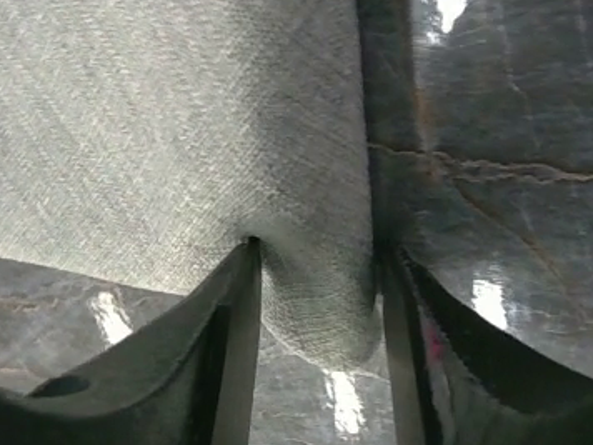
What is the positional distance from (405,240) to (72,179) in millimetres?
91

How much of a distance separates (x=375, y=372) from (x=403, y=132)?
0.245ft

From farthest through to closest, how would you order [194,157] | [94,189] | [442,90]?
[94,189]
[194,157]
[442,90]

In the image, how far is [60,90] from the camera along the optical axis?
0.163 m

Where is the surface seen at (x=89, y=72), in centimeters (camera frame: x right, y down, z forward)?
(-4.9, -3.6, 15.5)

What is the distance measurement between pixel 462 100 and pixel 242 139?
0.045 metres

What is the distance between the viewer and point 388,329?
0.494 ft

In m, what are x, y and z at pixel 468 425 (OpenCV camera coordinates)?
(0.018, 0.021, 0.068)

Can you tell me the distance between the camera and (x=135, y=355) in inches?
3.43

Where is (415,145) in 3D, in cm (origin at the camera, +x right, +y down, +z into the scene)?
(2.5, -1.6, 13.2)

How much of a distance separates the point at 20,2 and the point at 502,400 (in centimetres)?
14.4

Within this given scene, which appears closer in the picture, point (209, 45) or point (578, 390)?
point (578, 390)

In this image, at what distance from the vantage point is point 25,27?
15.9cm

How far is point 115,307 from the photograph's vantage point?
0.232 metres

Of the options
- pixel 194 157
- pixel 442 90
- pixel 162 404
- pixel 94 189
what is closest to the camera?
pixel 162 404

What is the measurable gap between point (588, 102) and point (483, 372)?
0.057m

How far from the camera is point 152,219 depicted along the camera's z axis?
0.548 ft

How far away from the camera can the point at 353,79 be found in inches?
4.91

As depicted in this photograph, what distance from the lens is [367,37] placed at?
0.407 ft

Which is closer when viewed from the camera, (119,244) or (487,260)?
(487,260)

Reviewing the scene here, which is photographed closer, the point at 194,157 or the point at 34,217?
the point at 194,157

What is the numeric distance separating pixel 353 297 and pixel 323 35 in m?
0.061

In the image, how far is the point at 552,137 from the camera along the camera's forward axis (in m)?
0.116
